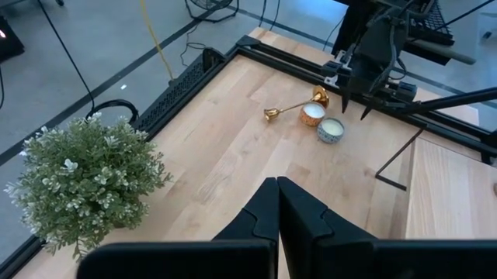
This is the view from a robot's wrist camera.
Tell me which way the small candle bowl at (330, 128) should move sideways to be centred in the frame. left
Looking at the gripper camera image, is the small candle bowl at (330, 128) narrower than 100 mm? Yes
